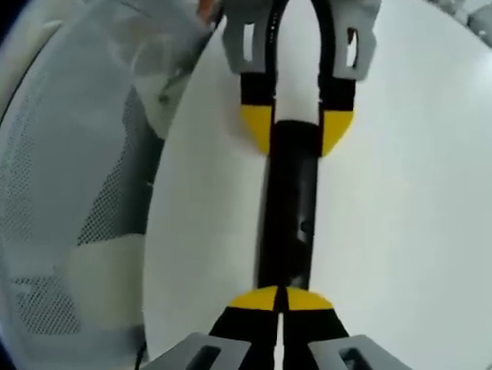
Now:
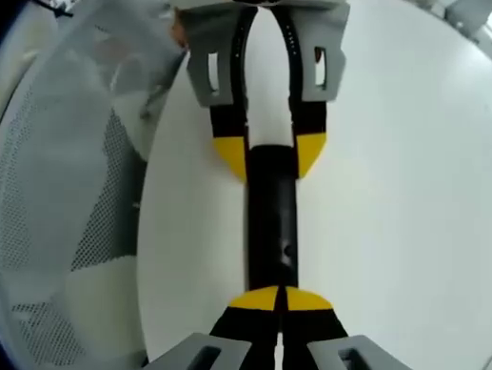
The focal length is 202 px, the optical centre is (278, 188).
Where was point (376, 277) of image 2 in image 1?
[389, 267]
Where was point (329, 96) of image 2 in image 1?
[359, 76]
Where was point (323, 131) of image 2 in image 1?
[350, 109]
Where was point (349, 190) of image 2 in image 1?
[370, 175]
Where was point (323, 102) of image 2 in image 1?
[352, 81]
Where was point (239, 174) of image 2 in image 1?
[262, 145]
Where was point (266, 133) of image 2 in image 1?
[292, 110]
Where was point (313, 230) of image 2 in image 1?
[331, 211]
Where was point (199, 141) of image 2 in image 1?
[223, 115]
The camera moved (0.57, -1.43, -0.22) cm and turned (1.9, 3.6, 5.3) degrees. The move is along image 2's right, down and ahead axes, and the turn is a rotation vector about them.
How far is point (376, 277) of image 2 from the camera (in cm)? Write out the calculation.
Same point in image 1: (389, 267)
Lens distortion: too large to triangulate
Estimated depth ≈ 15.2 cm
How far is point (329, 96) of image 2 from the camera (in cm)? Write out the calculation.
Same point in image 1: (359, 76)
Lens distortion: too large to triangulate
Estimated depth ≈ 11.1 cm
